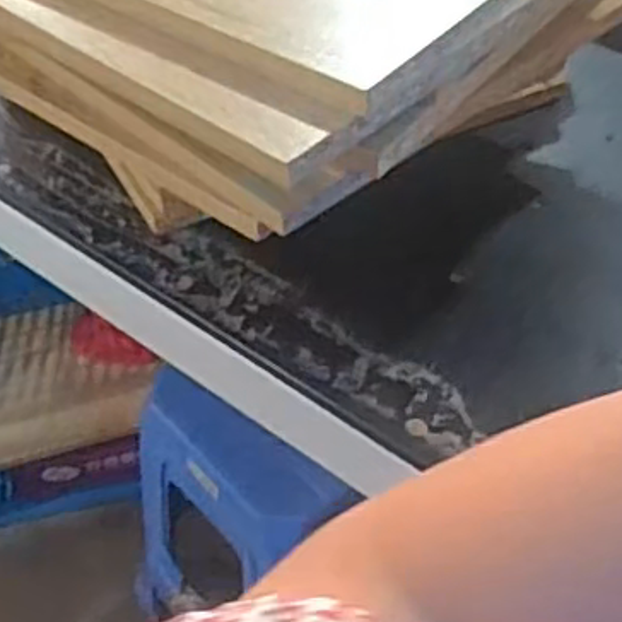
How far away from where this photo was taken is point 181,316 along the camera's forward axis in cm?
66.0

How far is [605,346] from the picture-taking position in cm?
62.7

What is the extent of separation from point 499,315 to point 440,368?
64mm

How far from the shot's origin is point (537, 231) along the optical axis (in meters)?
0.700

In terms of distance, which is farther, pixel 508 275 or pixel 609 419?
pixel 508 275

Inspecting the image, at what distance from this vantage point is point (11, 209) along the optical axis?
0.756 meters

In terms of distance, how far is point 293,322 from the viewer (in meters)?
0.653

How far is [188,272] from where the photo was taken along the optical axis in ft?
2.255

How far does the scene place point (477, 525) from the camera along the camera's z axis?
238 mm

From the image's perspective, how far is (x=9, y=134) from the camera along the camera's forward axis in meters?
0.826

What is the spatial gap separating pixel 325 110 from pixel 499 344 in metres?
0.227

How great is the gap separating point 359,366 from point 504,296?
11.7cm

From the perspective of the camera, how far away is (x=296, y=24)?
50.2 cm

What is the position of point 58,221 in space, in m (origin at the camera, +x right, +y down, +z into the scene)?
(-0.187, -0.065, 0.734)

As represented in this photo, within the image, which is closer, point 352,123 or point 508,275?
point 352,123

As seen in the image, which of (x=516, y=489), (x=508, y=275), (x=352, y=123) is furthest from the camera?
(x=508, y=275)

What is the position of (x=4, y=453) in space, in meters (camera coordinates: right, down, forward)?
(-0.456, 0.214, 1.450)

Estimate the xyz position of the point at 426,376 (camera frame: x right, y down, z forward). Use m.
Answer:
(0.073, 0.042, 0.613)

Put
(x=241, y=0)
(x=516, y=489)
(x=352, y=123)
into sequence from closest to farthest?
1. (x=516, y=489)
2. (x=352, y=123)
3. (x=241, y=0)

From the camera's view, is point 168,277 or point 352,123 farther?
point 168,277

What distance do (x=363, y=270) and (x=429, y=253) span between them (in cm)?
5.0

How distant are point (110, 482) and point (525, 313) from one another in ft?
3.781

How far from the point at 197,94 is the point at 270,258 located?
0.731 feet
